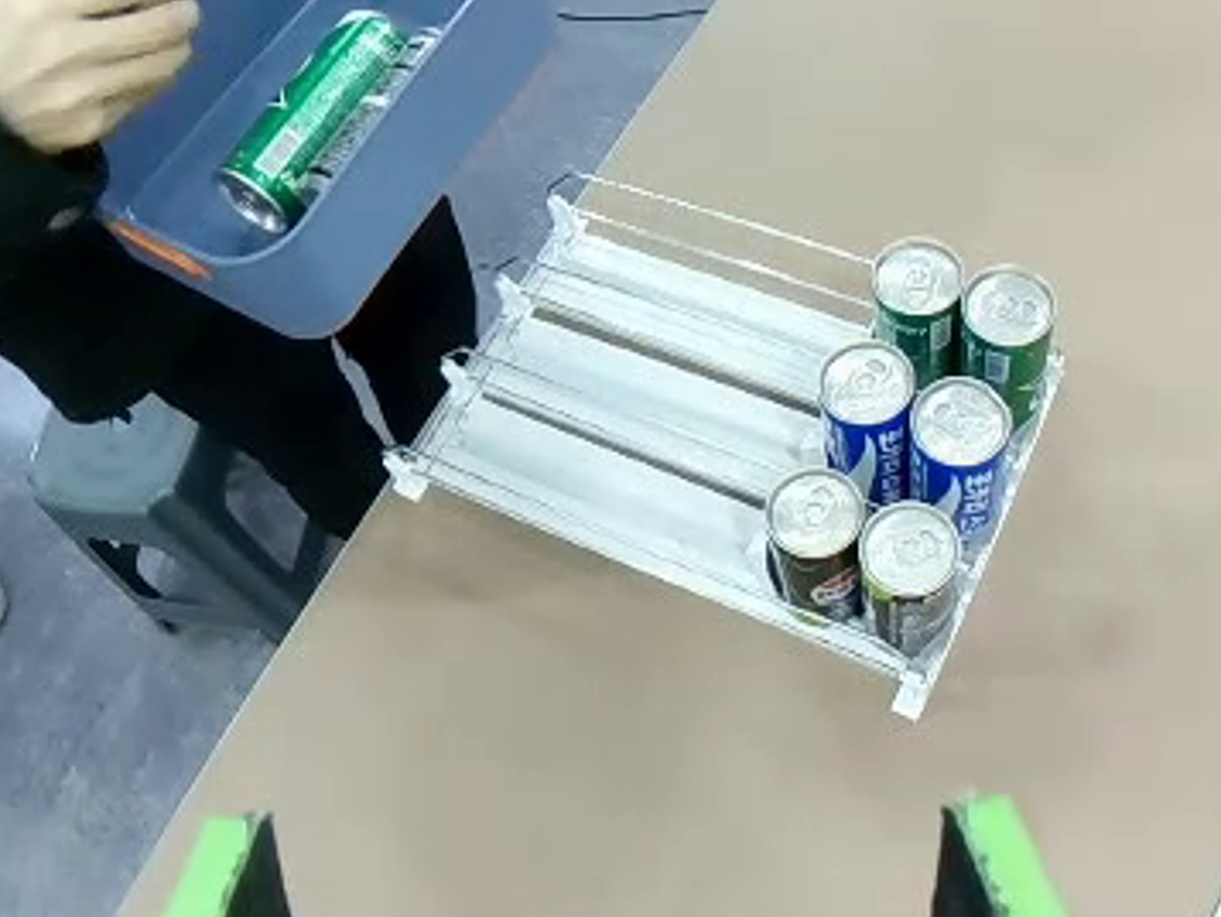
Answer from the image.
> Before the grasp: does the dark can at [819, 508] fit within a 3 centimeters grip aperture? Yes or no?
no
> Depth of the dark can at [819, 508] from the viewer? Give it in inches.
I'd say 25 inches.
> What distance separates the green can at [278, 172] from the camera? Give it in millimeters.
652 millimeters, roughly.
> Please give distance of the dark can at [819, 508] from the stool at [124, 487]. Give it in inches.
It's about 44 inches.
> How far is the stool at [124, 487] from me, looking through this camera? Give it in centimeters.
The depth is 148 centimeters.
